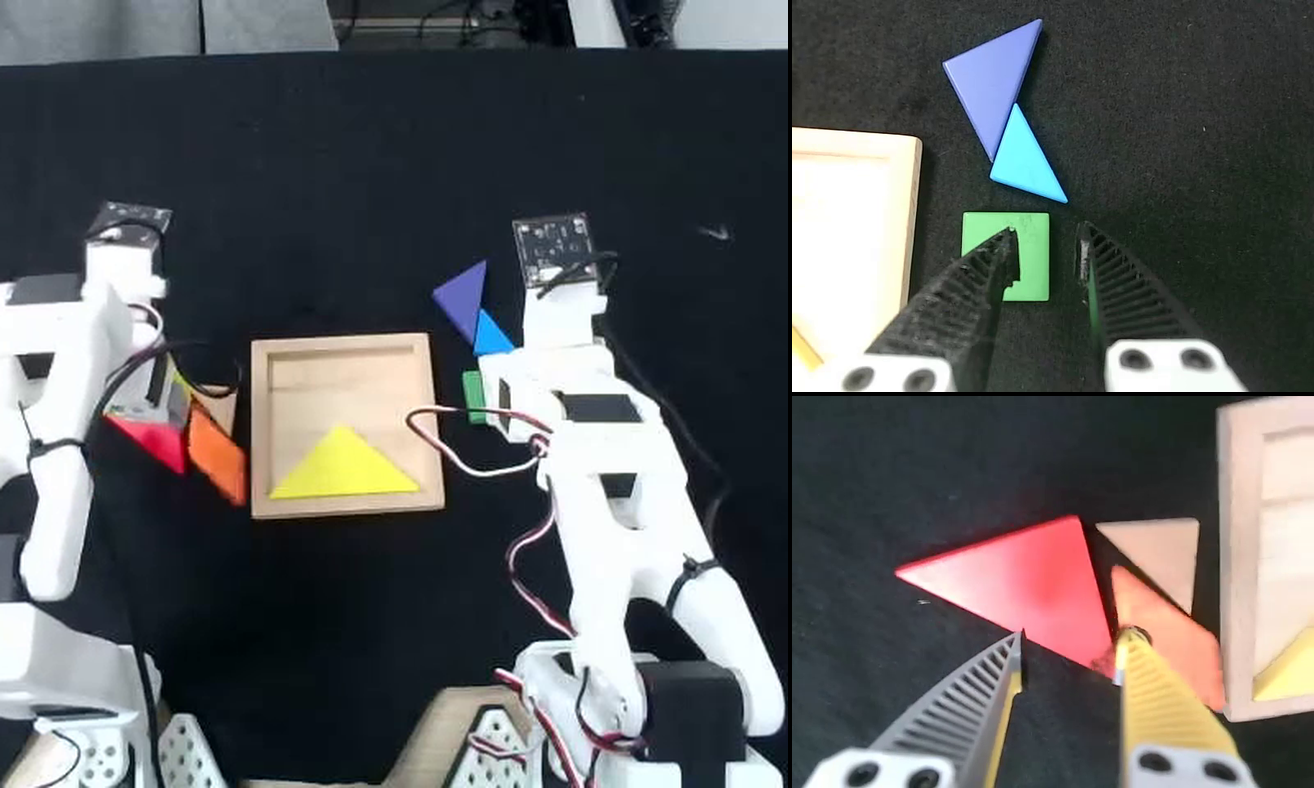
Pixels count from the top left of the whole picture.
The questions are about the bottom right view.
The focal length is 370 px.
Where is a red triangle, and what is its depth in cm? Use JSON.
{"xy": [1020, 579], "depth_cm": 13.0}
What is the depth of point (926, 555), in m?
0.137
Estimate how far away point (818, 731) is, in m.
0.168
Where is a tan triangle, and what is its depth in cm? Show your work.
Pixel: (1160, 546)
Opposite edges: (1142, 570), (1191, 518)
Size in pixels = √((1191 − 1142)² + (570 − 518)²) = 71 px
Real size ≈ 2.4 cm
Distance = focal length × real size / size in pixels = 370 × 2.4 / 71 = 12.5 cm
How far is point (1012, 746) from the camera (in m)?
0.170
